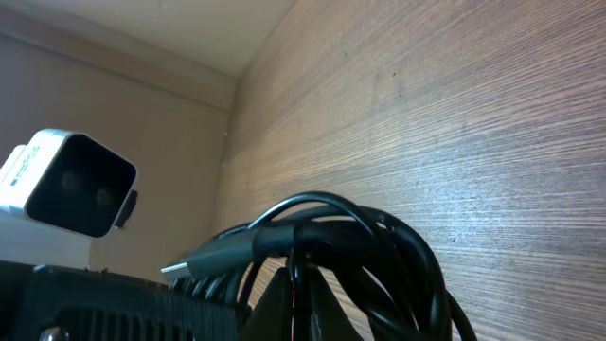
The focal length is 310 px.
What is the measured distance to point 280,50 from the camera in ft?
2.09

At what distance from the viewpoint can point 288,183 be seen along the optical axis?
0.47 metres

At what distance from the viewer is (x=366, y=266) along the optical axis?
0.09 m

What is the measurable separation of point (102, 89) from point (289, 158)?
59.8 cm

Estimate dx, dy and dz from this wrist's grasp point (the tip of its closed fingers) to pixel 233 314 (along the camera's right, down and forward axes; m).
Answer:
(-0.022, 0.012, 0.005)

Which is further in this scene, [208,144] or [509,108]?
[208,144]

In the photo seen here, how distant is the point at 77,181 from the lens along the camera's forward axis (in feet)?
0.45

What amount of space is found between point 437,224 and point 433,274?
15.4 centimetres

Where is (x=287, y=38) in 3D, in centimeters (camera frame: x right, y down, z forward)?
(-2.5, -26.6, 62.0)

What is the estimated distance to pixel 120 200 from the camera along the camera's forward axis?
157 mm

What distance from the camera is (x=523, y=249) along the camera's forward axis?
178 millimetres

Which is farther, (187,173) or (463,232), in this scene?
(187,173)

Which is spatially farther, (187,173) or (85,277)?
(187,173)

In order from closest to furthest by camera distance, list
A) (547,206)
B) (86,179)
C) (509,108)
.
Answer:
(86,179) → (547,206) → (509,108)

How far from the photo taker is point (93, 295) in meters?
0.10

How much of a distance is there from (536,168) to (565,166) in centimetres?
1.4

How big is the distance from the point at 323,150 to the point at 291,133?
11.4cm

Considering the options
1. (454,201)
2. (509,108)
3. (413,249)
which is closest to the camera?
(413,249)

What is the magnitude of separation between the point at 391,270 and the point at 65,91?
2.998 feet

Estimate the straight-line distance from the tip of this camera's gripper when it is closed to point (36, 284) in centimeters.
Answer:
9.1

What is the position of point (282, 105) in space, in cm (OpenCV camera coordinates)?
(-3.1, -11.6, 55.8)

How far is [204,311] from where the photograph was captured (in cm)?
10.1

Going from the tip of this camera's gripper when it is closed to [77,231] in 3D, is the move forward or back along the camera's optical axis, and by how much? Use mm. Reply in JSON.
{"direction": "forward", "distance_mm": 45}

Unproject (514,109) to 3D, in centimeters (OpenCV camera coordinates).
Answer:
(14.1, -4.0, 20.0)

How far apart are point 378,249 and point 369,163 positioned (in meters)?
0.23

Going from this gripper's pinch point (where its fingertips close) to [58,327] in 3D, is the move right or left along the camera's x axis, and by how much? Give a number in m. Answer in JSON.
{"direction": "left", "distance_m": 0.079}

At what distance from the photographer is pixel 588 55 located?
17.2cm
